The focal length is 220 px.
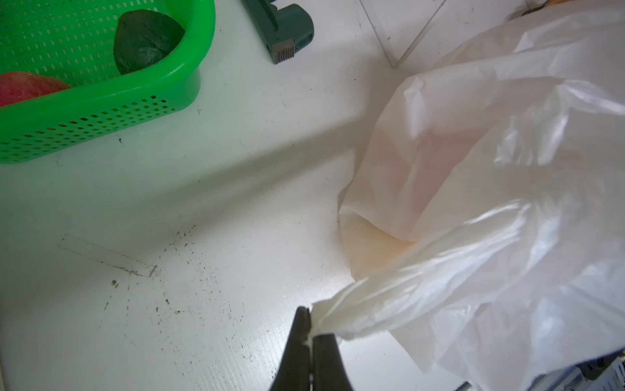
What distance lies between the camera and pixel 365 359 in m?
0.237

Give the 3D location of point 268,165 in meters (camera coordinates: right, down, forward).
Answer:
(-0.049, -0.032, 0.244)

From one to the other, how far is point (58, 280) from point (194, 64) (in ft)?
0.723

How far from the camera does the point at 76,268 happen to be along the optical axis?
0.201 metres

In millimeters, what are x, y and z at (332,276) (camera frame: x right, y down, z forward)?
(22, 84, 241)

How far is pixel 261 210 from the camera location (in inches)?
9.30

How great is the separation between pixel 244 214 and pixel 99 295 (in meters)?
0.146

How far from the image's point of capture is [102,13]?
0.748 ft

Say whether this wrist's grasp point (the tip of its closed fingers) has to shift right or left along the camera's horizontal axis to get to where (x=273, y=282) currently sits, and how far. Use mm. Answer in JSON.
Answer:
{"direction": "left", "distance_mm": 40}

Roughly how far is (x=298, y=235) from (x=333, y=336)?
168 millimetres

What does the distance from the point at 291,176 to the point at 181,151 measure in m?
0.118

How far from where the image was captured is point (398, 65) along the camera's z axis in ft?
0.953

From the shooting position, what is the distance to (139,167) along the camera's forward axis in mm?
220

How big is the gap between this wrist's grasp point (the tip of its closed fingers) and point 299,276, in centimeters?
14.5

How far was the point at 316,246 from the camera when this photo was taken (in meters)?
0.242

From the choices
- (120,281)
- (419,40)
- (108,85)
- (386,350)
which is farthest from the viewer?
(419,40)

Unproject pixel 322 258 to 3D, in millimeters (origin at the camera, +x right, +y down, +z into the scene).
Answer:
(11, 65, 242)

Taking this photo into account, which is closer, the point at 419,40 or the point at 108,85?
the point at 108,85

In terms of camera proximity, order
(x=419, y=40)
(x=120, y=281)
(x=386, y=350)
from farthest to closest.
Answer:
(x=419, y=40) > (x=386, y=350) > (x=120, y=281)

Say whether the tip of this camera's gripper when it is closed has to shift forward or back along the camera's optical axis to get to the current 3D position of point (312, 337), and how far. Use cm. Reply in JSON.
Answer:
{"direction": "back", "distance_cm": 2.1}

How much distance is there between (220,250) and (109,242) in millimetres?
101

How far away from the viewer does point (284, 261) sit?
23.4 centimetres

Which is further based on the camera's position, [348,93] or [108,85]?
[348,93]

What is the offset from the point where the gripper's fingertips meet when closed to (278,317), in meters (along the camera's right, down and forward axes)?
(-0.034, 0.068, 0.132)

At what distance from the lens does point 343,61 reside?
0.277 metres

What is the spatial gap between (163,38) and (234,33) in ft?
0.342

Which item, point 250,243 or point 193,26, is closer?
point 193,26
